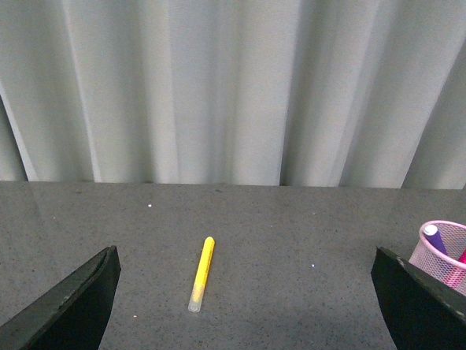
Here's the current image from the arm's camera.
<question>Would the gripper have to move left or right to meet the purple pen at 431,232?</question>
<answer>right</answer>
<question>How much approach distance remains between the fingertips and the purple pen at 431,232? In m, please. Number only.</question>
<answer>0.243</answer>
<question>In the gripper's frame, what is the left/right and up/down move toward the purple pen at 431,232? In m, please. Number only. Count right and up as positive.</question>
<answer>[0.271, -0.174]</answer>
